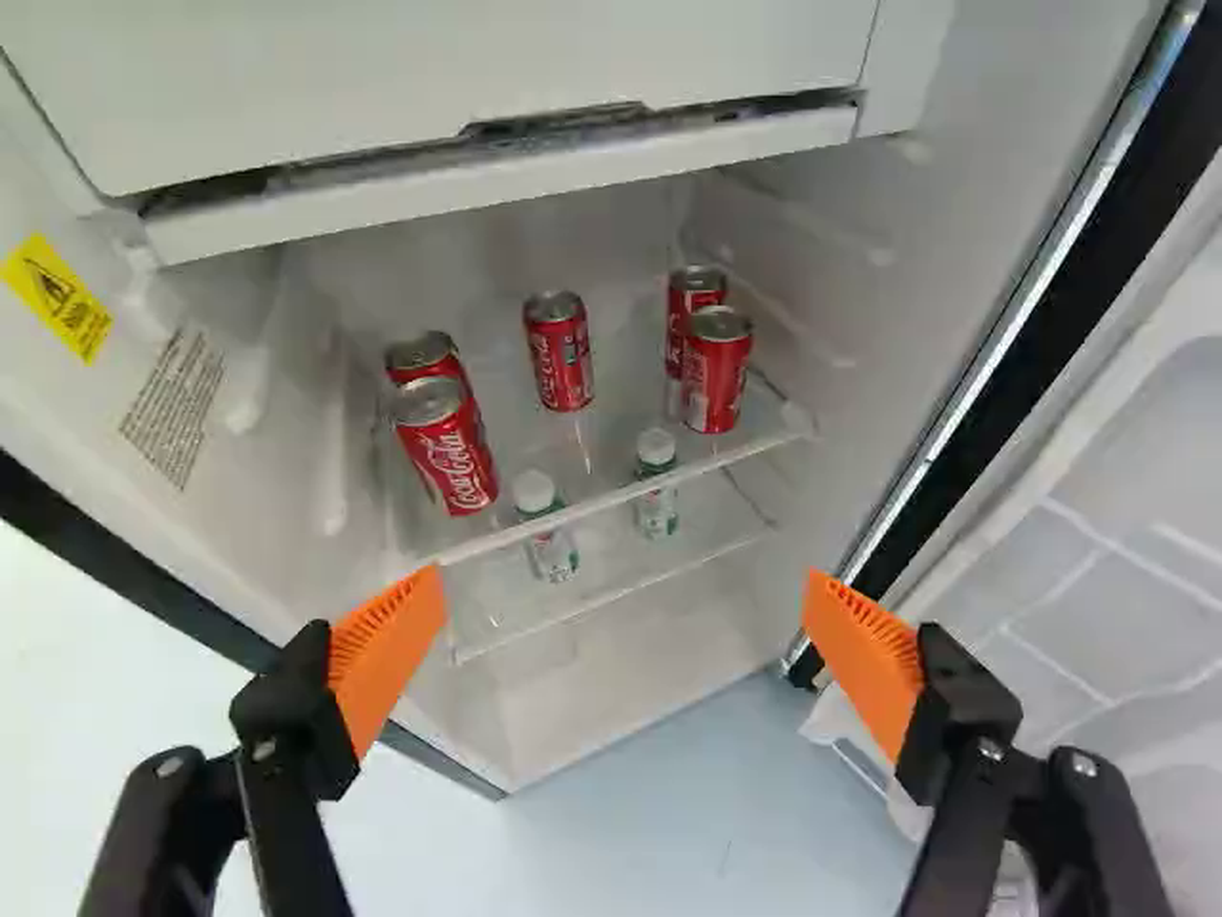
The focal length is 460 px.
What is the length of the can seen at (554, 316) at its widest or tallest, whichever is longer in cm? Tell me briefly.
11.0 cm end to end.

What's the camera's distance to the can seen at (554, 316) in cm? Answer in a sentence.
Its depth is about 39.4 cm.

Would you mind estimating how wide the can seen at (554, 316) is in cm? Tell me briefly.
5.4 cm wide.

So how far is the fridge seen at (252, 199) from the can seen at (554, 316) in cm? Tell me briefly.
Somewhere around 23.8 cm.

